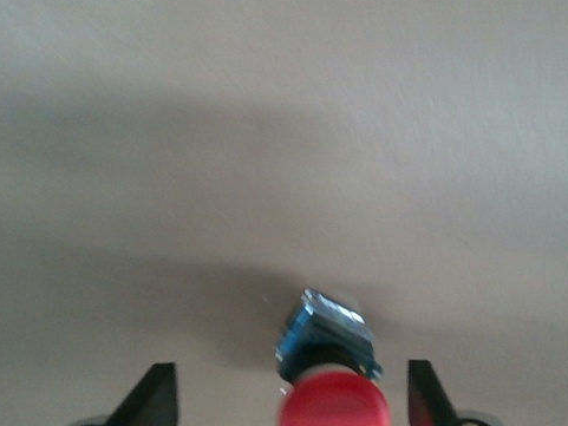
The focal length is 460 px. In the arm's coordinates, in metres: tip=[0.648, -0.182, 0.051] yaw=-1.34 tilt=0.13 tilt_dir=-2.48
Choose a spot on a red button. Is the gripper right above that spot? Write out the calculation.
Red button: pixel (335, 412)
Spot straight below the gripper: (293, 377)
Error right in the picture ≈ 0.014 m
Error up in the picture ≈ -0.003 m
Picture right, in the arm's axes = (cos(yaw), sin(yaw)) = (cos(-1.34), sin(-1.34)) = (0.229, -0.973)
Picture up, in the arm's axes = (-sin(yaw), cos(yaw)) = (0.973, 0.229)
Move = error right × picture right + error up × picture up = 0.014 × (0.229, -0.973) + (-0.003) × (0.973, 0.229) = (0.000, -0.014) m
Goal = tip + move = (0.648, -0.182) + (0.000, -0.014) = (0.648, -0.196) m
Distance to move = √(0.000² + (-0.014)²) = 0.014 m
Lined up (within 0.02 m)? 0.014 < 0.02, so yes
